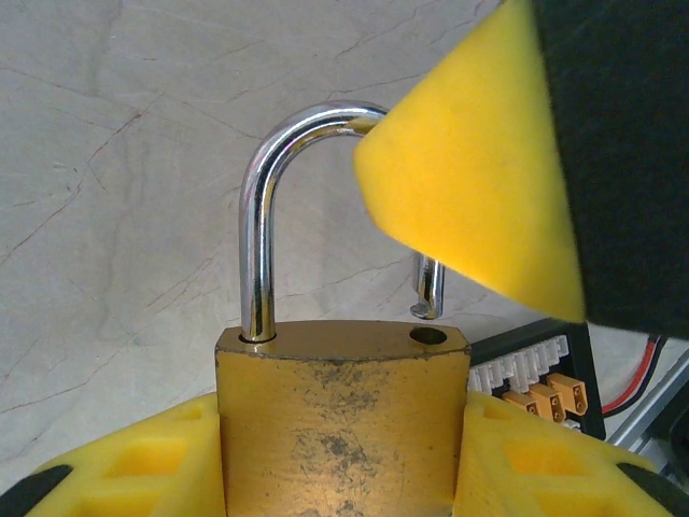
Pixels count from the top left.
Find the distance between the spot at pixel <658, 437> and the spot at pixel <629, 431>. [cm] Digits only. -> 2.2
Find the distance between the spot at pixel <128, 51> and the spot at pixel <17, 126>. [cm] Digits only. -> 4.9
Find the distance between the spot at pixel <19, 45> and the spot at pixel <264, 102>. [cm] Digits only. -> 9.0
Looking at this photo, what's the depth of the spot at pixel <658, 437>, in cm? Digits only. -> 25.7
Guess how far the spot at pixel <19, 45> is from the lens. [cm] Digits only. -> 15.3
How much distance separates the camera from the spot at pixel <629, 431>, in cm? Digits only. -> 25.2
